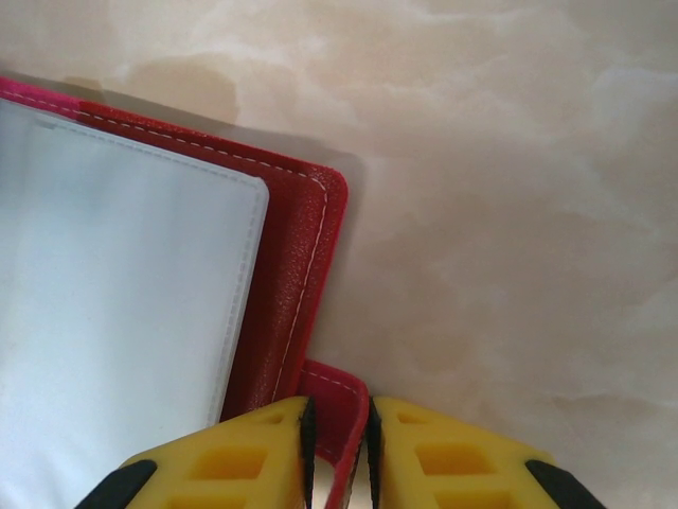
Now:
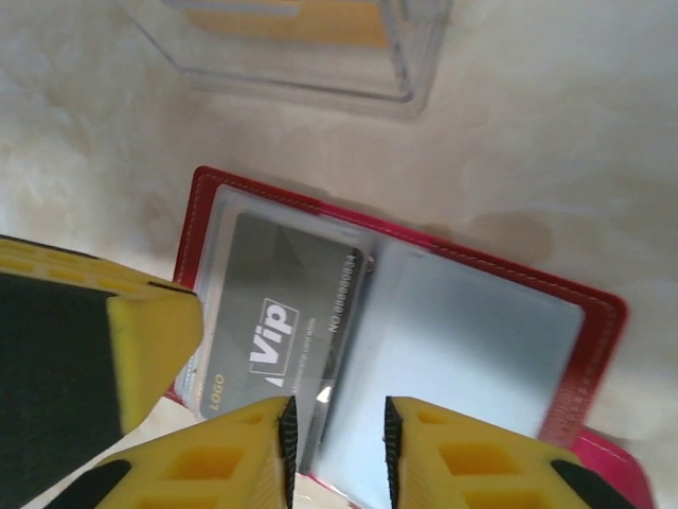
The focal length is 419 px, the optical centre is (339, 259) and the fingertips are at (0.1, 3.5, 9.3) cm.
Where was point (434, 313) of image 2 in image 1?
[71, 201]
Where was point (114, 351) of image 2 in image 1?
out of view
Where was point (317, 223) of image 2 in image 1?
out of view
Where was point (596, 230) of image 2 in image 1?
[290, 84]
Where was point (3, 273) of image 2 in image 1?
out of view
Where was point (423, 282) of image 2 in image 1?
[56, 162]
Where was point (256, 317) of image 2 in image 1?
out of view
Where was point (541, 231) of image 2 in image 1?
[221, 86]
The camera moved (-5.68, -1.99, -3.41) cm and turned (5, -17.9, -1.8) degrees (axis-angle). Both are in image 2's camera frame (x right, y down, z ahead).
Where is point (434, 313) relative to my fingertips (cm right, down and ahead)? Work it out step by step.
Match in image 1: (71, 201)
Lens distortion: small
Corrected for the turn = (71, 201) rotated by (-5, 17.9, 1.8) degrees = (231, 238)
Disparity in x = 231 - 434 = -203 px
Pixels from centre = 231 - 339 = -108 px
Depth = (focal length · move right - pixels from centre · move ahead) / disparity = (419 · (-5.68) - (-108) · (-3.41)) / (-203) = (-2379.92 - 368.28) / (-203) = -2748.2 / (-203) = 13.5 cm
Right of the camera = (x - centre x) · depth / focal length = (434 - 339) · 13.5 / 419 = 3.1 cm
Down from the camera = (y - centre y) · depth / focal length = (313 - 259) · 13.5 / 419 = 1.7 cm
Offset = (right, down, depth) - fingertips = (3.1, 1.7, 13.5) - (0.1, 3.5, 9.3) = (3.0, -1.8, 4.2) cm
Between the fingers? no
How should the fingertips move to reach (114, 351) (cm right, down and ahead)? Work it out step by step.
Match in image 1: out of view, so can't triangulate
Depth by eye ≈ 9.7 cm
Right of the camera = (x - centre x) · depth / focal length = (114 - 339) · 9.7 / 419 = -5.2 cm
Down from the camera = (y - centre y) · depth / focal length = (351 - 259) · 9.7 / 419 = 2.1 cm
Offset = (right, down, depth) - fingertips = (-5.2, 2.1, 9.7) - (0.1, 3.5, 9.3) = (-5.3, -1.4, 0.4) cm
Between the fingers? no
